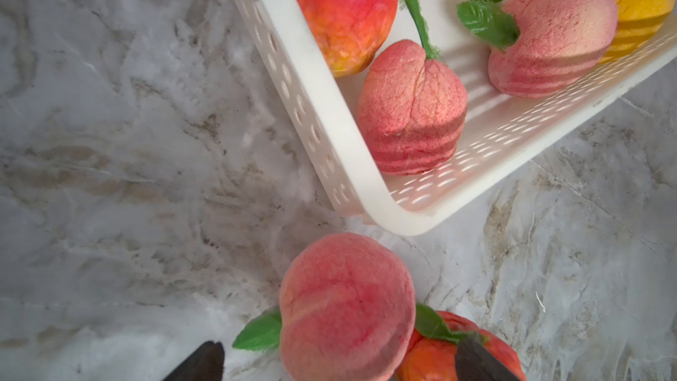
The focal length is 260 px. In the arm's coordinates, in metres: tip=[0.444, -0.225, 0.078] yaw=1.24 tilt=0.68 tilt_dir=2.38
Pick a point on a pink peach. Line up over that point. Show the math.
Pink peach: pixel (346, 314)
Spot straight below the gripper: (340, 353)
Gap right in the image ~ 0.001 m
Gap up in the image ~ 0.014 m
Image right, in the arm's axes = (cos(yaw), sin(yaw)) = (cos(1.24), sin(1.24)) = (0.325, 0.946)
Image up, in the arm's axes = (-sin(yaw), cos(yaw)) = (-0.946, 0.325)
Move = gap right * image right + gap up * image up = 0.001 * (0.325, 0.946) + 0.014 * (-0.946, 0.325) = (-0.013, 0.005) m
Target = tip + move = (0.444, -0.225) + (-0.013, 0.005) = (0.431, -0.220) m
Length of the move = sqrt((-0.013)**2 + 0.005**2) = 0.014 m
Lined up before moving (within 0.02 m)? 0.014 < 0.02, so yes
